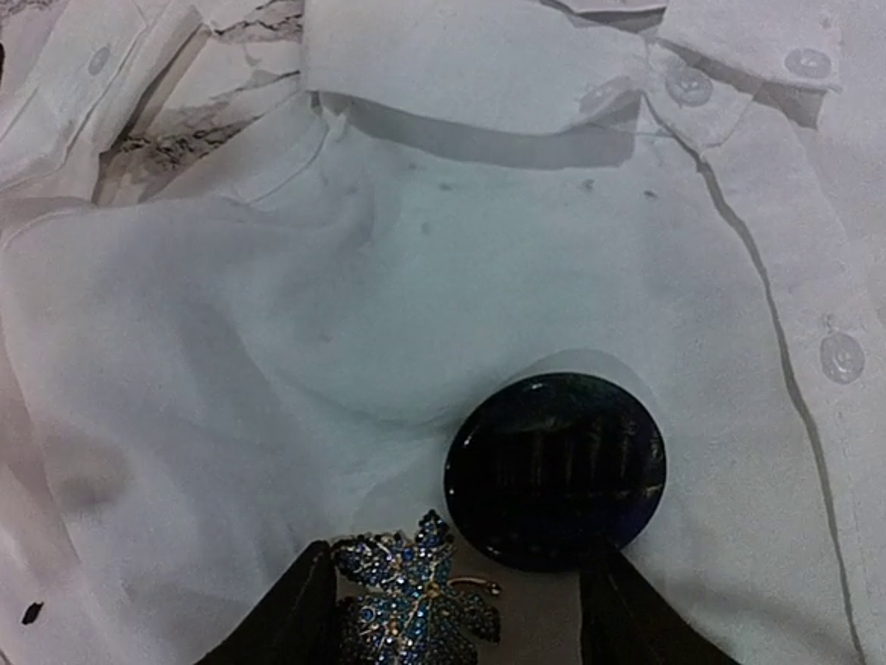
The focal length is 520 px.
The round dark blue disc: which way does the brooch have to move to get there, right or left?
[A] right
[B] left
A
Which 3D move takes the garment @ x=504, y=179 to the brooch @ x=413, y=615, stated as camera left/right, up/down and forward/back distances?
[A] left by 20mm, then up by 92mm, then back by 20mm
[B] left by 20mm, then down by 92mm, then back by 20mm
B
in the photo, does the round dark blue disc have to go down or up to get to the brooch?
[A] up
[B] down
B
